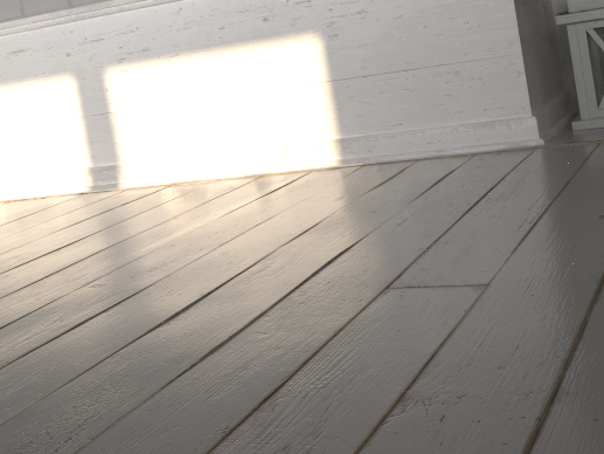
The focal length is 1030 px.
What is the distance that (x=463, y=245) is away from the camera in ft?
5.93

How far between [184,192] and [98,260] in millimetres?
818

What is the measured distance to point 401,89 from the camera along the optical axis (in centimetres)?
288

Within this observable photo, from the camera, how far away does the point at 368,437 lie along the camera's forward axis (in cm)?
107

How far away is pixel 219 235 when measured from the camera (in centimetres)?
224

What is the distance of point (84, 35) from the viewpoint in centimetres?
324

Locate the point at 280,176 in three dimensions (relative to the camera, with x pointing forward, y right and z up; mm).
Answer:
(2986, -61, 146)

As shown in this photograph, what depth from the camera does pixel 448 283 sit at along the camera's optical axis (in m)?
1.58

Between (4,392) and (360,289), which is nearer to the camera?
(4,392)

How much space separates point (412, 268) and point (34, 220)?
153 centimetres

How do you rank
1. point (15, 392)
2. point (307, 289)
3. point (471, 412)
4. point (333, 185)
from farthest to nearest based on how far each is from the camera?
point (333, 185) → point (307, 289) → point (15, 392) → point (471, 412)

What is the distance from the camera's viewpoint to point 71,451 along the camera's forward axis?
1152 millimetres

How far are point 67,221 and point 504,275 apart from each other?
153 cm

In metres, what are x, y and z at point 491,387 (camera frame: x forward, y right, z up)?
(1.15, 0.20, -0.17)

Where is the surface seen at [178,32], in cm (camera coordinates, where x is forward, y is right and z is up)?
(311, -38, 59)

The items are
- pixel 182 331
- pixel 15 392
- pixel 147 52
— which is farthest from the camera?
pixel 147 52

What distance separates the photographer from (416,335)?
1366mm

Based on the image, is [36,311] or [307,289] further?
[36,311]

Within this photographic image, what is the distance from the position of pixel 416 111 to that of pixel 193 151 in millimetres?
726

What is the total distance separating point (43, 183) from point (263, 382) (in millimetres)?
2319

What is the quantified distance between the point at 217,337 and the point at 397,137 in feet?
5.01

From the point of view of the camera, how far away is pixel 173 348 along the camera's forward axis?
1468 mm

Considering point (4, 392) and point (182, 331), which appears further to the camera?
point (182, 331)
